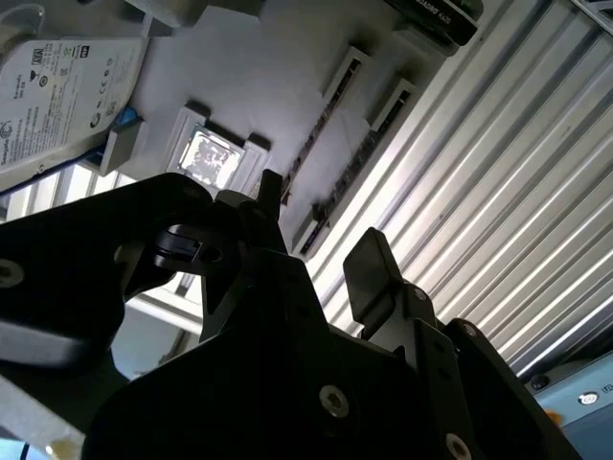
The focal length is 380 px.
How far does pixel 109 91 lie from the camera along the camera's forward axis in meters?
0.218

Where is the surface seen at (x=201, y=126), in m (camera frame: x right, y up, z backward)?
(-0.070, 0.069, -0.253)

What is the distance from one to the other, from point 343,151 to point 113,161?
15.5 cm

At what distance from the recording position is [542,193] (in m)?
0.288

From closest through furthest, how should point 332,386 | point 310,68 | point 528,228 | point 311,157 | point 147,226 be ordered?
point 332,386
point 147,226
point 310,68
point 311,157
point 528,228

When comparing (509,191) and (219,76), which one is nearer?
(219,76)

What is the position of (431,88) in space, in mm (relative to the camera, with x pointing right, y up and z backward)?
(85, 95, -255)

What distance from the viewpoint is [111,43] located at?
19.7 cm

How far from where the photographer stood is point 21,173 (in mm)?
179

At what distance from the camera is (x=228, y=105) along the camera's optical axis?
0.256m

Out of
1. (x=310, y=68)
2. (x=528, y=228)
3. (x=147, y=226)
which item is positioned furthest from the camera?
(x=528, y=228)

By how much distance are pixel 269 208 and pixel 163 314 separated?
0.892ft

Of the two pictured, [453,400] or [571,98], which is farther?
[571,98]

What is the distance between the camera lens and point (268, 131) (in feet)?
0.865

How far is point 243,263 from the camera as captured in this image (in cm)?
10.1

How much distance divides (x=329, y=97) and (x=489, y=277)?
0.695 ft

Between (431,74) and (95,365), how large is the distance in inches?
9.86

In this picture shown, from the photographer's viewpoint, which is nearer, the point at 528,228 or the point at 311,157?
the point at 311,157

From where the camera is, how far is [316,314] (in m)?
0.081

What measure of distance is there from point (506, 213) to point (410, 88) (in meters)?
0.138

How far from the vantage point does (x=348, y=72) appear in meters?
0.228

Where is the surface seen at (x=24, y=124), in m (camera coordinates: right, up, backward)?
(-0.122, 0.046, -0.163)

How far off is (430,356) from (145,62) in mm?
249
